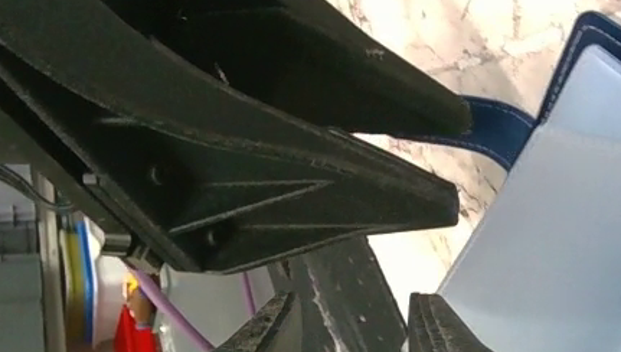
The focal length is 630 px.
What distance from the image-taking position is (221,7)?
182 millimetres

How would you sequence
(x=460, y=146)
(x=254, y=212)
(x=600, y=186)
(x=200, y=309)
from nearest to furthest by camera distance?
(x=600, y=186) < (x=254, y=212) < (x=460, y=146) < (x=200, y=309)

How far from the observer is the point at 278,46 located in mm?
185

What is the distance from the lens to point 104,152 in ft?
0.511

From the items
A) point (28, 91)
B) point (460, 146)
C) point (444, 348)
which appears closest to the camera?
point (444, 348)

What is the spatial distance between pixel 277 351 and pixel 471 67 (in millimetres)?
154

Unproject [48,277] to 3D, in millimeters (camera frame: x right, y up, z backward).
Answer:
(-860, -341, -2159)

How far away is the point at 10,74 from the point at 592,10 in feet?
0.493

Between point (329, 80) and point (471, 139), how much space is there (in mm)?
71

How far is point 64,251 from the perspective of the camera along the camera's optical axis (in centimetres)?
227.3

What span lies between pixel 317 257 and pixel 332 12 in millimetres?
211

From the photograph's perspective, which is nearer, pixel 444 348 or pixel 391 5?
pixel 444 348

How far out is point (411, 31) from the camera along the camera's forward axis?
10.62 inches

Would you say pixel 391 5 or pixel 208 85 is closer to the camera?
pixel 208 85

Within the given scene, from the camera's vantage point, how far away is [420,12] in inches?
10.35

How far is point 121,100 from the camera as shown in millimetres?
138

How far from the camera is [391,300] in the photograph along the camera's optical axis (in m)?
0.295

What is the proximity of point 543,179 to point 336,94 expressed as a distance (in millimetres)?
68

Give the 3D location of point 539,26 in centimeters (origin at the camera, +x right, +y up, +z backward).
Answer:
(7.4, 4.8, -19.8)

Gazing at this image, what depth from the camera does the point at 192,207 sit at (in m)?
0.177

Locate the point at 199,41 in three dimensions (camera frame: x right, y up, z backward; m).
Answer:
(-0.032, 0.040, -0.194)

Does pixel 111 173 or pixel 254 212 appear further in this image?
pixel 254 212
